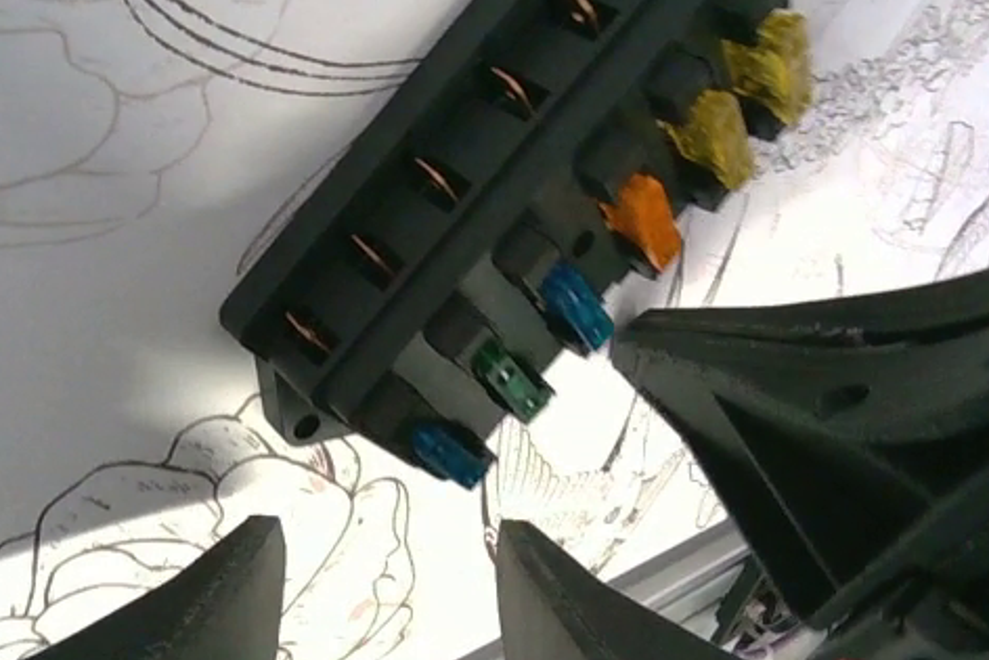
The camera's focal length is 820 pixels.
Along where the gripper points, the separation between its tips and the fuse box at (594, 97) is 0.030 metres.
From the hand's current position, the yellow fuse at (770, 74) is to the right.
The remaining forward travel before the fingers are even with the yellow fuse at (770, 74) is 0.037 metres.
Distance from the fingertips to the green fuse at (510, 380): 0.043 metres.
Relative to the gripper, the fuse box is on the right.
